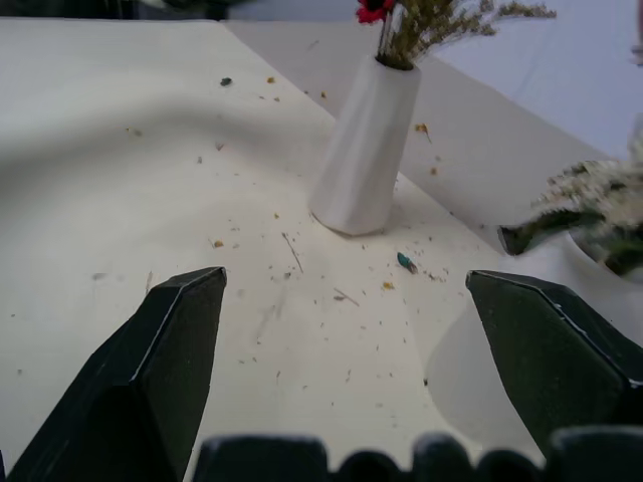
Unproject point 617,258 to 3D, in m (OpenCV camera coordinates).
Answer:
(0.106, 0.006, 0.138)

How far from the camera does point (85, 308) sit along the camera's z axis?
0.263 m

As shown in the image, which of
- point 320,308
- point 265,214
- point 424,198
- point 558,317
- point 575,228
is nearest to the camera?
point 558,317

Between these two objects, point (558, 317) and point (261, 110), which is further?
point (261, 110)

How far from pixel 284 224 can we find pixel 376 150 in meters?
0.110

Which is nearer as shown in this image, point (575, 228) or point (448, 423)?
point (575, 228)

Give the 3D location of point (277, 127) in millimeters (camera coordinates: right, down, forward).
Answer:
(-48, -142, 496)

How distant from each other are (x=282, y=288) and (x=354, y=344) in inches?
2.76

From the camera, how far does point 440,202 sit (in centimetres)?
45.3

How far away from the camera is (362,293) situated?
32.9 cm

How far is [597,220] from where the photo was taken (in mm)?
134

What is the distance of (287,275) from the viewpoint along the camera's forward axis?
32.4cm

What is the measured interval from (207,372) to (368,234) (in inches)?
12.10

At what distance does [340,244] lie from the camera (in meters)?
0.363

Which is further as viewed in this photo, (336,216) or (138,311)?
(336,216)

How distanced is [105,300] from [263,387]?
0.124 meters

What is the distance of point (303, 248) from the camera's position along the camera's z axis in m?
0.350

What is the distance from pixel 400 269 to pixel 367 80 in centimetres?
16.5

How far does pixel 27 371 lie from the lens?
0.228 m

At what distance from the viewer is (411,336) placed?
308 mm

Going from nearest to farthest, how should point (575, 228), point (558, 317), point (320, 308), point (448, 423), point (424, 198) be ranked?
point (558, 317) → point (575, 228) → point (448, 423) → point (320, 308) → point (424, 198)

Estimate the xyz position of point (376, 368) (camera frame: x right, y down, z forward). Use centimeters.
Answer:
(4.3, 9.0, 27.9)

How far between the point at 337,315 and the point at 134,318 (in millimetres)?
245
